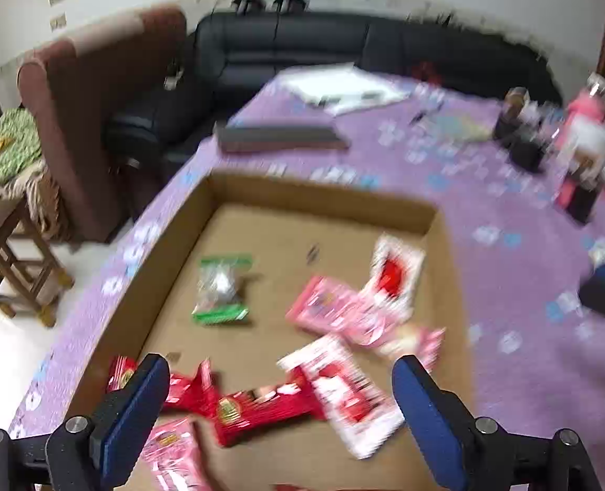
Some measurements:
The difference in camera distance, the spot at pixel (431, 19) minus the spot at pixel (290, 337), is 1.03 meters.
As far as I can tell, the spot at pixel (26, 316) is 1.00 meters from the camera.
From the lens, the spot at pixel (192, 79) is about 1.34 meters away.
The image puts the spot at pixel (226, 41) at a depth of 1.27 meters.
